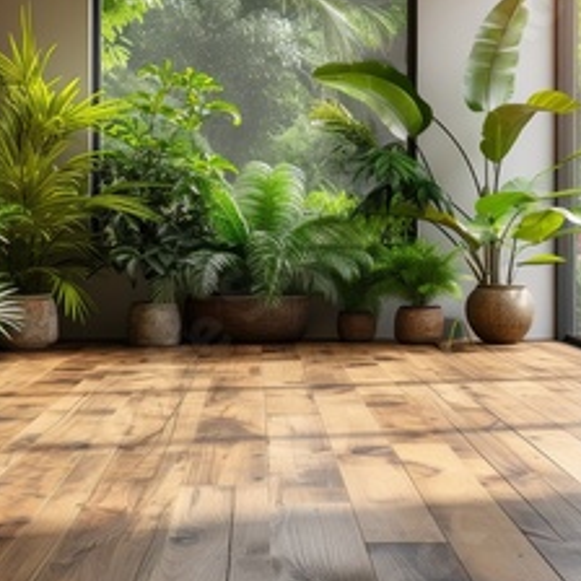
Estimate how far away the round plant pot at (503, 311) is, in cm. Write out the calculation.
Edge pixels: (464, 312), (534, 312)
Real size ≈ 32.1 cm
Apparent size = 534 - 464 = 70 px
Focal length ≈ 1160 px
Depth = focal length × real size / apparent size = 1160 × 32.1 / 70 = 531.9 cm
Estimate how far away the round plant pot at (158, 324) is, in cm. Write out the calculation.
Edge pixels: (128, 324), (181, 324)
Real size ≈ 24.3 cm
Apparent size = 181 - 128 = 53 px
Depth = focal length × real size / apparent size = 1160 × 24.3 / 53 = 531.8 cm
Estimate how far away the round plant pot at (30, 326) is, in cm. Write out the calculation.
Edge pixels: (2, 339), (57, 339)
Real size ≈ 24.2 cm
Apparent size = 57 - 2 = 55 px
Depth = focal length × real size / apparent size = 1160 × 24.2 / 55 = 510.4 cm
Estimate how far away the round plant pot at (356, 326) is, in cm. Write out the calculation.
Edge pixels: (336, 325), (376, 325)
Real size ≈ 19.3 cm
Apparent size = 376 - 336 = 40 px
Depth = focal length × real size / apparent size = 1160 × 19.3 / 40 = 559.7 cm
